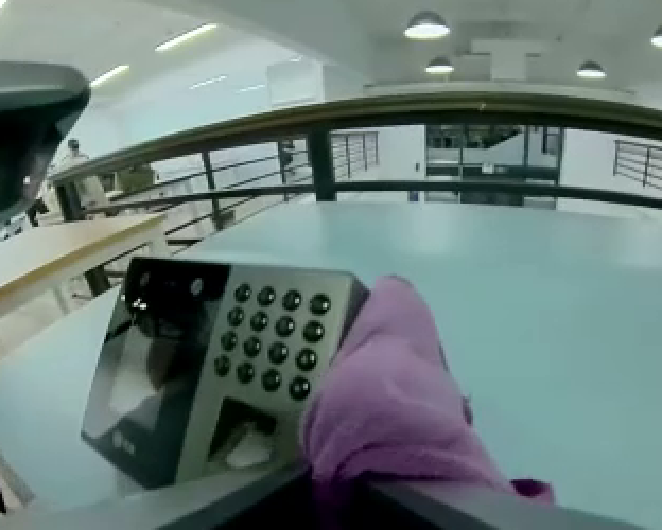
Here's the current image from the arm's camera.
| the spot at pixel (126,467) depth estimate (inches) | 5.2 |
| Euclidean the spot at pixel (240,405)–the spot at pixel (607,304) (inches) | 15.3 |
| more distant of the spot at pixel (270,244) / the spot at pixel (77,266) | spot at pixel (77,266) |
| depth of the spot at pixel (614,172) (inches) | 208.7 |
| straight-line distance the spot at pixel (270,244) to the spot at pixel (77,266) (inches) | 25.9 |
| spatial distance the spot at pixel (614,172) to the spot at pixel (126,467) (inches) | 320.4 |
| the spot at pixel (240,405) depth from viewpoint (inches) | 4.9 |
